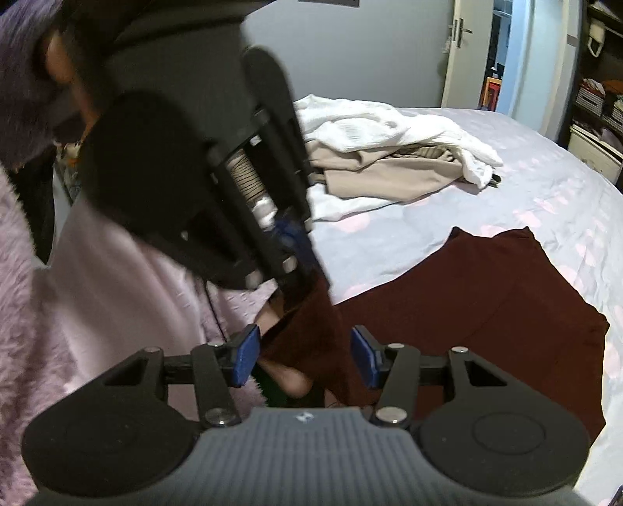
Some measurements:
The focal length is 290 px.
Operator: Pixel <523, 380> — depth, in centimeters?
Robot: 26.0 cm.
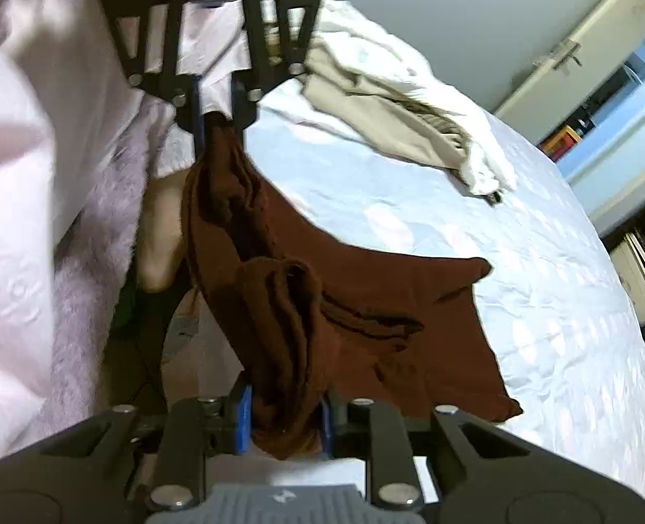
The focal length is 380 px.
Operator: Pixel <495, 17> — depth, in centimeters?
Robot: 162.1 cm.
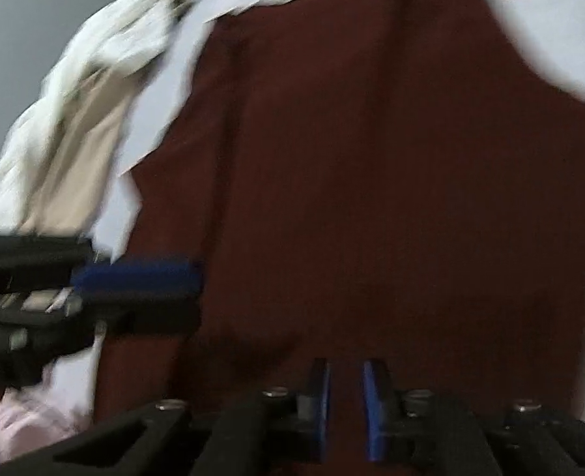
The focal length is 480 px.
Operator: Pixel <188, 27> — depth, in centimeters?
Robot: 57.9 cm.
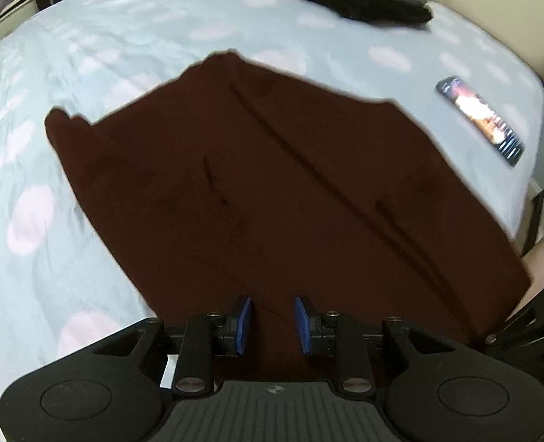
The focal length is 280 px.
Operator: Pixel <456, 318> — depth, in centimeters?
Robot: 17.0 cm.
